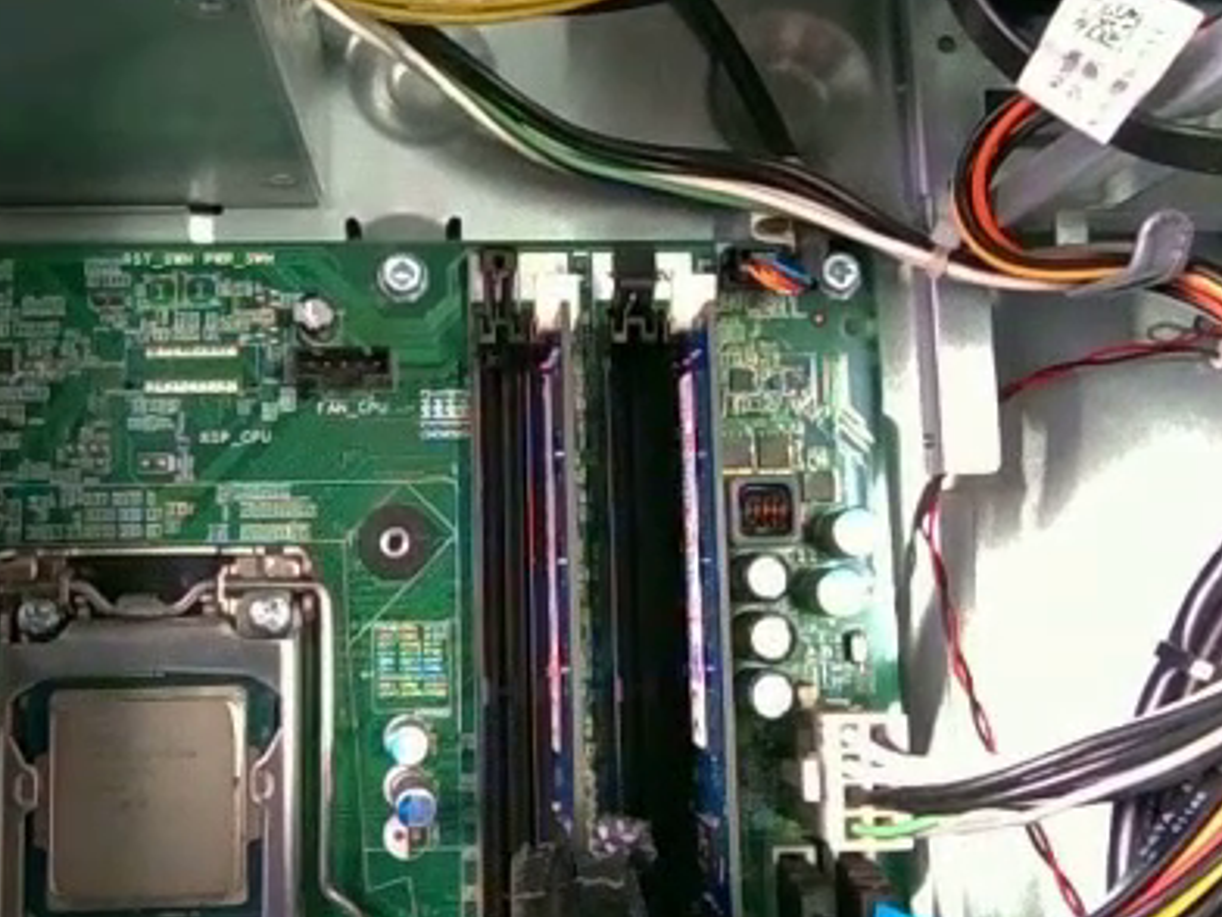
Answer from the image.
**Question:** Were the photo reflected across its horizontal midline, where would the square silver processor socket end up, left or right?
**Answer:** Left.

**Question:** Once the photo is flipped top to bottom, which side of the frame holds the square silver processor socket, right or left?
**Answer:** Left.

